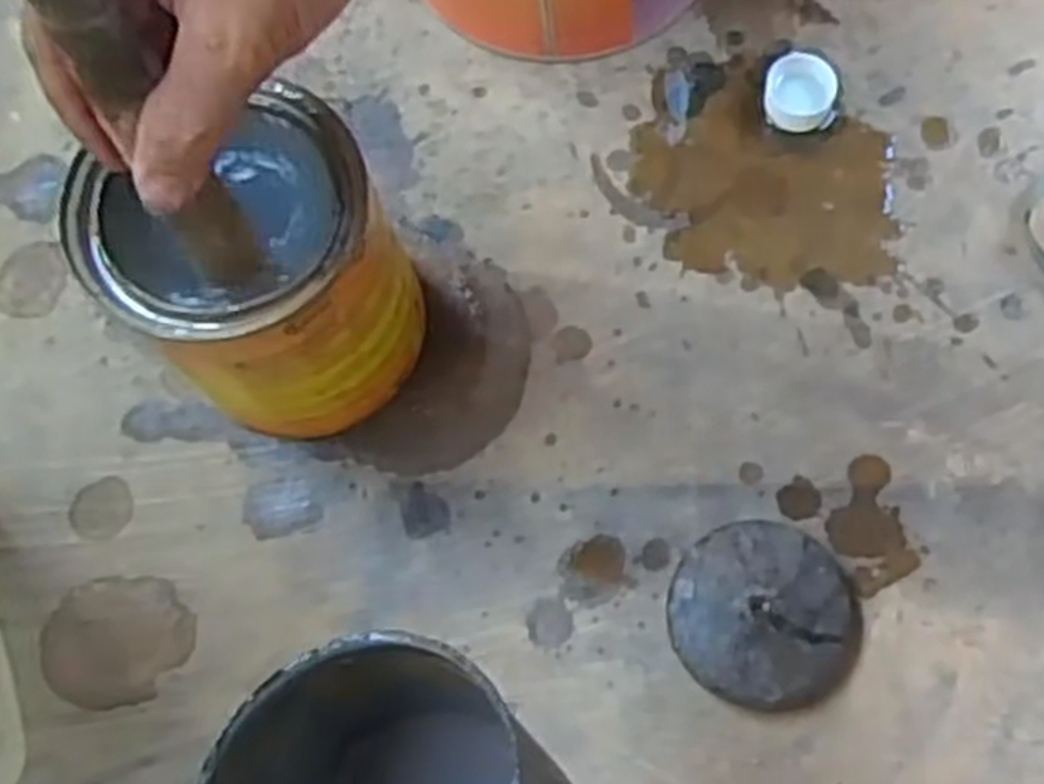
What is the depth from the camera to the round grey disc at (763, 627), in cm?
48.1
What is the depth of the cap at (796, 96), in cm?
56.4
